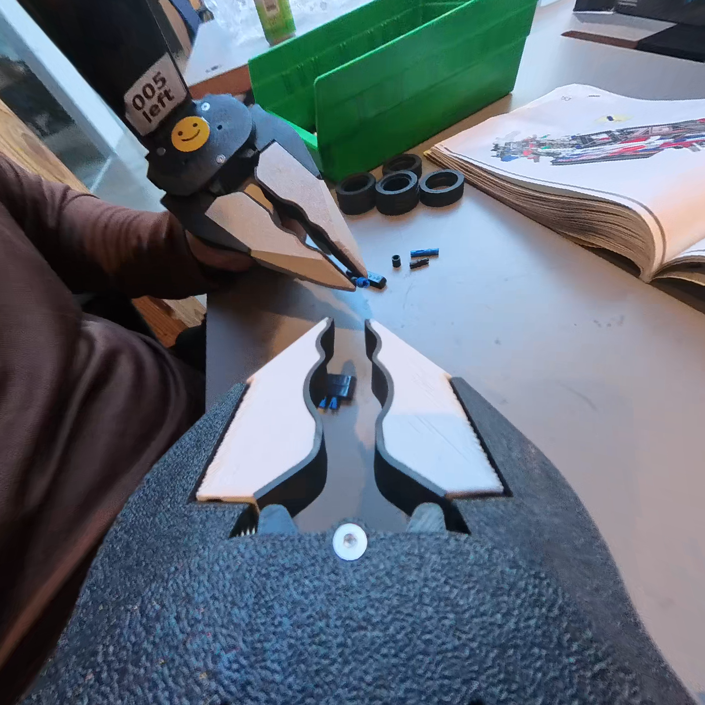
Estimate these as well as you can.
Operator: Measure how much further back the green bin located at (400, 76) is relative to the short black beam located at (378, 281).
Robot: 5.5 cm
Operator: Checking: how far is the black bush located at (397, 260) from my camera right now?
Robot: 25.3 cm
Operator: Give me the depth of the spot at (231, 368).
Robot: 24.0 cm
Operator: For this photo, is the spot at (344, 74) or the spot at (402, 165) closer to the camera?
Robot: The spot at (344, 74)
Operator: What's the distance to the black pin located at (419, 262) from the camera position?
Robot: 25.0 cm
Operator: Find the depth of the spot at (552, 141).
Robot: 28.4 cm
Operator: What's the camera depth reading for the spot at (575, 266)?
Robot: 21.5 cm
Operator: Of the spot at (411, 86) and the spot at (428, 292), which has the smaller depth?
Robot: The spot at (428, 292)
